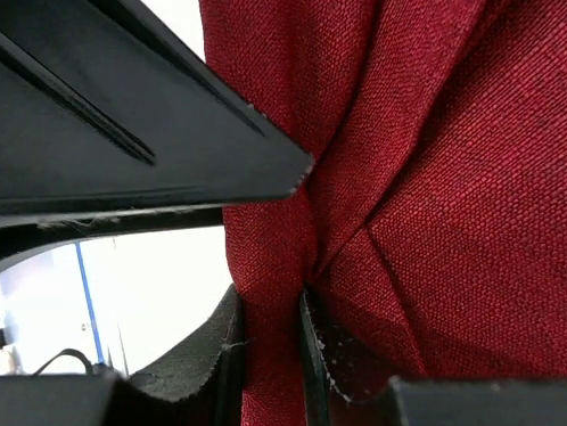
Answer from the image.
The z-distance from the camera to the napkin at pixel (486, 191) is 3.8 inches.
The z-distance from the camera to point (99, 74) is 3.9 inches.
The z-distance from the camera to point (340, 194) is 5.0 inches.
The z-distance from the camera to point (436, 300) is 4.3 inches.
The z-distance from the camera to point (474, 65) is 3.8 inches.
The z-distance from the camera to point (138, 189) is 3.9 inches.
